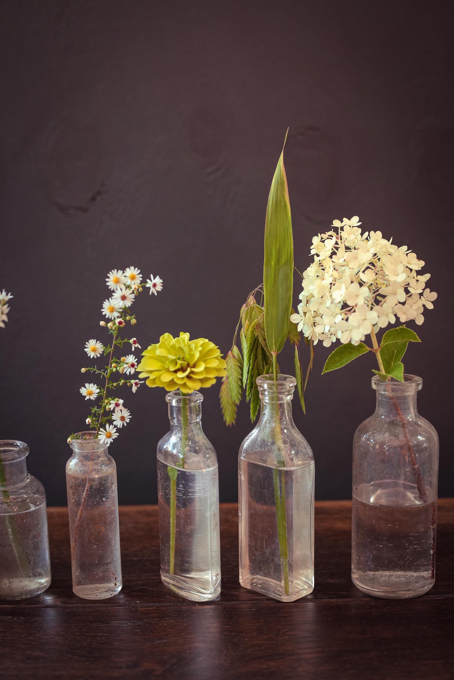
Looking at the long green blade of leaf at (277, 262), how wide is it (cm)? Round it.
2 cm

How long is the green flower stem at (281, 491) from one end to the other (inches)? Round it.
7 in

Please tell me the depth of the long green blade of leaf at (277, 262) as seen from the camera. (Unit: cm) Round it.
64 cm

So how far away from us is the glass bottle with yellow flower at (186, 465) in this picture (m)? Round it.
0.66 m

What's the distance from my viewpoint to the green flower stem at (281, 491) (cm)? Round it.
65 cm

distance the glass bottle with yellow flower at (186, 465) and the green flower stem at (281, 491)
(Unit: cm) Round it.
7 cm

